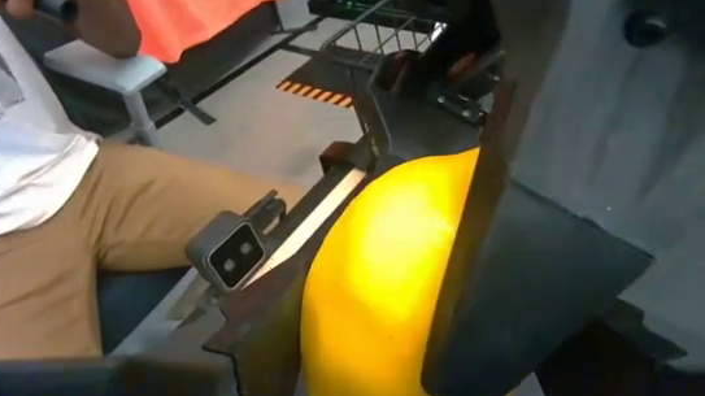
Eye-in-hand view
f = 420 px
Query: From the camera's point of view, is pixel (278, 3) or pixel (131, 303) farther away?
Result: Pixel (278, 3)
Query: Relative to the camera, is pixel (269, 25) farther off than pixel (187, 16)? True or false?
Result: True
Query: Range to pixel (330, 99) (feet)?
Result: Approximately 6.7 ft
Query: Estimate the distance between the camera and pixel (92, 296). Use feet.
Result: Approximately 2.2 ft
Query: Measure pixel (200, 99) to pixel (92, 296), straight line. Use feet.
Result: Approximately 5.5 ft
Query: Tell me the distance between the camera and pixel (200, 99). Use feet.
Result: Approximately 7.2 ft
Query: Using depth, how far is pixel (131, 303) from pixel (187, 16) (feet)?
Result: Approximately 5.8 ft
